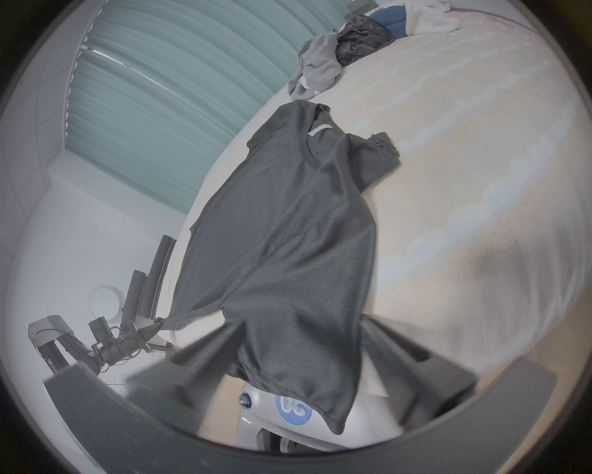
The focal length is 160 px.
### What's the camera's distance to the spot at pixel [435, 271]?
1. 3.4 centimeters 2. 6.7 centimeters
2

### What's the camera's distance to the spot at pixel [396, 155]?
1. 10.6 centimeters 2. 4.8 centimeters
1

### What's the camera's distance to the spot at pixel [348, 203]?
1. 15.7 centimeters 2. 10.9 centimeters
2

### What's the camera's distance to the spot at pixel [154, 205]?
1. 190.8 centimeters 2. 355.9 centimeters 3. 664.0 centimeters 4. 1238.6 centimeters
1

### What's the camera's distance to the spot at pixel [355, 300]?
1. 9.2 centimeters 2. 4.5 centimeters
1

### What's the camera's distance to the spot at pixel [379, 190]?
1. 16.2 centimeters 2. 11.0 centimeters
2

